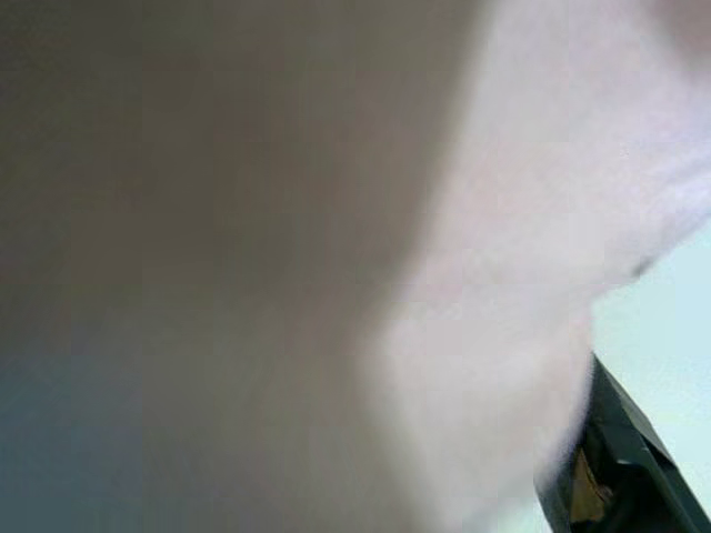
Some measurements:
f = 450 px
### does the surface at [27, 351] sit further than 4 cm away from the lens
yes

### Need depth of the surface at [142, 160] from the camera. I need it in centimetres.
8

### The surface at [63, 275] is how far from the camera, in centimetres?
8

### Give me the depth of the surface at [39, 53]. I need it in centimetres.
8

### The surface at [142, 160] to the surface at [27, 351], how far, in centimetres?
4

### Say the depth of the surface at [34, 269]. I need it in centimetres.
8

### Camera-to-surface at [43, 41] range, in centimetres?
8

